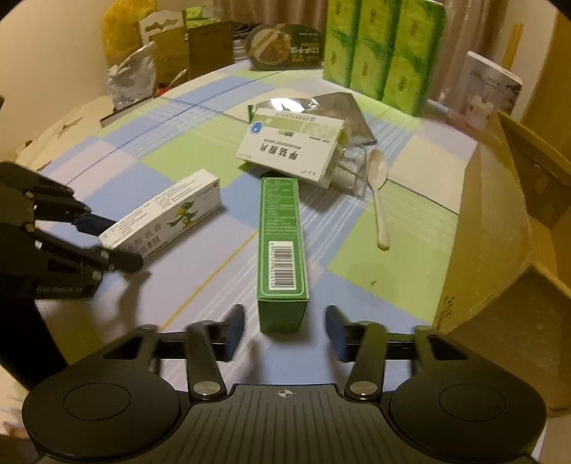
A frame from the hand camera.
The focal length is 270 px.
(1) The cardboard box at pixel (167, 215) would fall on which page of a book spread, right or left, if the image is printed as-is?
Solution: left
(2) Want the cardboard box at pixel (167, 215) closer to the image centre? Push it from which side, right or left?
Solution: left
